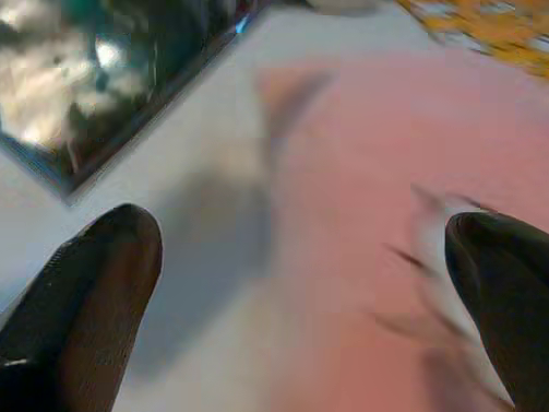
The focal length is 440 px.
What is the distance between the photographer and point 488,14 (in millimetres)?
1018

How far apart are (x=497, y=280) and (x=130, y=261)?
7.0 centimetres

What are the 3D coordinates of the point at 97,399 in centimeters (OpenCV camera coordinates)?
(-2.8, 3.0, 7.1)

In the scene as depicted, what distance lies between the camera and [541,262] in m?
0.07

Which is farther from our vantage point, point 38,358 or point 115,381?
point 115,381

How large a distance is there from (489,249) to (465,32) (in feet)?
3.22

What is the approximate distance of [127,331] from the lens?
0.09m

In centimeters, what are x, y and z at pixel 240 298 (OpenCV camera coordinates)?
(-2.3, 6.3, 30.6)

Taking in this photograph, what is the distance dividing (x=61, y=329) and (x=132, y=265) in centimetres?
2.7

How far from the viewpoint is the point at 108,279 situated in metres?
0.07

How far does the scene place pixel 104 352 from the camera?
0.07m

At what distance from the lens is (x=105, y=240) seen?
0.264 ft

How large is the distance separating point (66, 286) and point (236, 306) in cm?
24.2

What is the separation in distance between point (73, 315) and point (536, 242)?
3.03 inches

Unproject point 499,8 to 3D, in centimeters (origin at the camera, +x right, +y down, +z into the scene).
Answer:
(55.4, -48.7, 107.5)

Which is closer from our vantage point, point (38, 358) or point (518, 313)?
point (38, 358)

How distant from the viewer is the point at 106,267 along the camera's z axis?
75mm

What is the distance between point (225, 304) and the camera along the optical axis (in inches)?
12.07

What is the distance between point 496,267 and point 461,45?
2.994ft

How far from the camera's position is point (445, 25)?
0.95 meters
